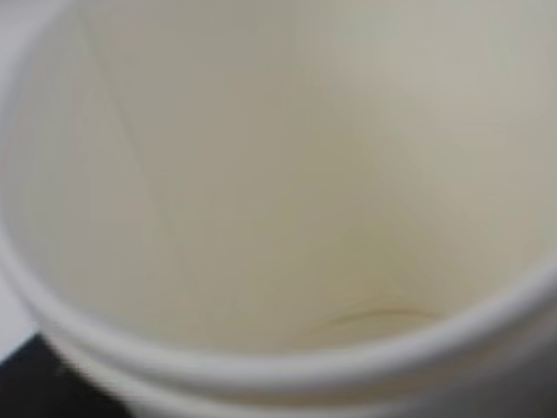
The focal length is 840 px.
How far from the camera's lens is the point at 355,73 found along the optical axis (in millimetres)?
125

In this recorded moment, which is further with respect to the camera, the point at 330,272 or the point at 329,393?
the point at 330,272

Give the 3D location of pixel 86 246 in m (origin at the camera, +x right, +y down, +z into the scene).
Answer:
(-0.023, 0.004, 0.105)

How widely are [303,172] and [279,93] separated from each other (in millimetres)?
17

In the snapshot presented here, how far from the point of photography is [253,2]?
0.379 feet

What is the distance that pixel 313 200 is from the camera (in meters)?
0.14

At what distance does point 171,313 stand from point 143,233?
0.51 inches

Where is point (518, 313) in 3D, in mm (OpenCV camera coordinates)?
(20, 9, 69)

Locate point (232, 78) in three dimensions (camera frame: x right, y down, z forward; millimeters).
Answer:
(-7, -19, 121)

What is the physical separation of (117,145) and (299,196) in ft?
0.12

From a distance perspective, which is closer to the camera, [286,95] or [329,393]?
[329,393]

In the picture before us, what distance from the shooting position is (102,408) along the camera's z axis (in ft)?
0.32

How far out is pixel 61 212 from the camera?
0.10 metres

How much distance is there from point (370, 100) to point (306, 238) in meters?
0.03

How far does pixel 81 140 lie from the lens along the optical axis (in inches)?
4.20

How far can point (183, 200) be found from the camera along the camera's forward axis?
126 millimetres

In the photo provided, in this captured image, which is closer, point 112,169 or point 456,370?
point 456,370

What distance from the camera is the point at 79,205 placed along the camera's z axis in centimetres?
10.5

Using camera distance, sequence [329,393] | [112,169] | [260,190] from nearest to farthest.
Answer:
[329,393]
[112,169]
[260,190]

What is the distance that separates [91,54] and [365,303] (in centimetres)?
7.6

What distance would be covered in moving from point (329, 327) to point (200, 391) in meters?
0.09

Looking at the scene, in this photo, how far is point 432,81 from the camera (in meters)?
0.12

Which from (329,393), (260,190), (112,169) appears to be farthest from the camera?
(260,190)
